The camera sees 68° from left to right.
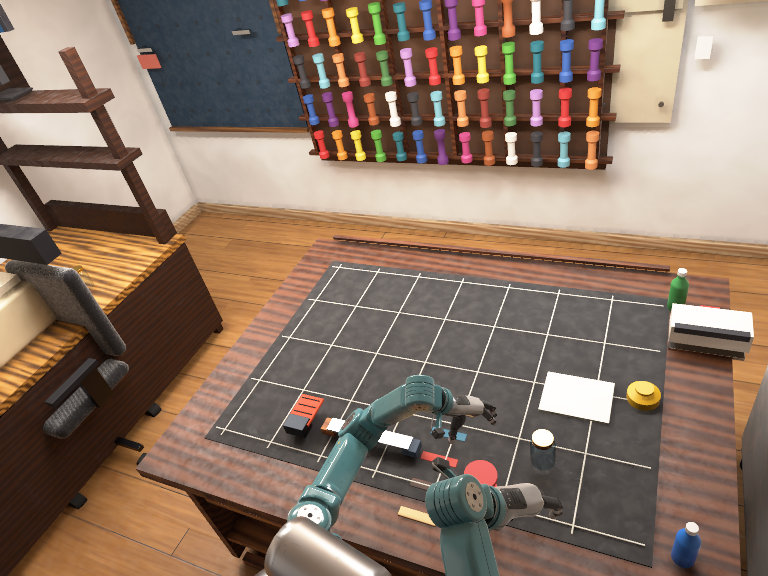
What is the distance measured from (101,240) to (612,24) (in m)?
3.182

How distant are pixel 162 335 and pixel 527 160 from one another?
2.454m

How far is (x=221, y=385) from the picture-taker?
7.419 feet

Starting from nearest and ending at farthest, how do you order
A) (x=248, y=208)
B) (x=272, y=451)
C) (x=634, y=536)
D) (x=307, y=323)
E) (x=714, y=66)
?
(x=634, y=536)
(x=272, y=451)
(x=307, y=323)
(x=714, y=66)
(x=248, y=208)

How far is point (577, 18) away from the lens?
291.6 centimetres

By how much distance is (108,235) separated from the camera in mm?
3573

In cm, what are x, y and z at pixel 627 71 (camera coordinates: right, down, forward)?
(131.2, -116.7, 306.6)

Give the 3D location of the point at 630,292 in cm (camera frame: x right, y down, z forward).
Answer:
(97.5, 1.8, 225.0)

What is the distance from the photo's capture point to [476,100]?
349.1 centimetres

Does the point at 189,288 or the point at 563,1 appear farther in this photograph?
the point at 189,288

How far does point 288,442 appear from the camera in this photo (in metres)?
1.980

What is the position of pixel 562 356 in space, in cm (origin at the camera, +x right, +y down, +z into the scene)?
(64.5, 24.7, 205.5)

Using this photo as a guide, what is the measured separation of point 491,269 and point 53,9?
137.41 inches

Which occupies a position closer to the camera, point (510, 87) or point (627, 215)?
point (510, 87)

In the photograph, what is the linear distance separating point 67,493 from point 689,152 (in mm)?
3851

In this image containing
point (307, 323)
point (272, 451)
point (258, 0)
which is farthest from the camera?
point (258, 0)

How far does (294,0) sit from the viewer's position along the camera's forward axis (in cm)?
352.7

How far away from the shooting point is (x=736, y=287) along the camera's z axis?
3341 mm

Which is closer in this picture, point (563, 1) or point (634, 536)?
point (634, 536)

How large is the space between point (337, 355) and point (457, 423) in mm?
980

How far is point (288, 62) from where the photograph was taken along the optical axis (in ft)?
12.602

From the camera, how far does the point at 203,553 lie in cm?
265.7

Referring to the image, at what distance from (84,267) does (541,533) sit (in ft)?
9.538
